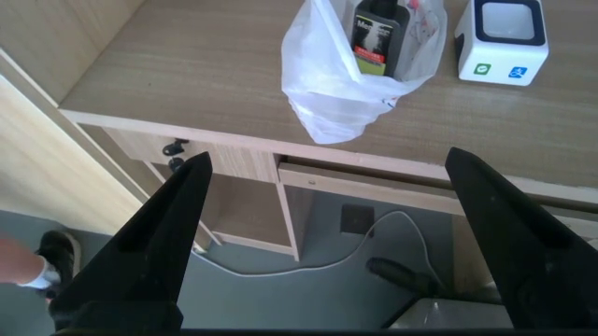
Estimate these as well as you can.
Question: I'm wondering how far the spot at 80,299 is from the shopping bag @ 355,84. Give it in centimeters. Round it.
Answer: 27 cm

Question: Answer this for the image: the spot at 48,185 closer to the camera than the shopping bag @ 355,84?
Answer: Nope

Question: Camera-to-spot at 435,276 range? Give it in centimeters. Round it.
Answer: 97 cm

Question: For the log: distance between the spot at 448,207 and the spot at 48,185? Give it in centimeters. Round it.
Answer: 85 cm

Question: is the spot at 448,207 nearer to camera compared to the spot at 512,304
Answer: Nope

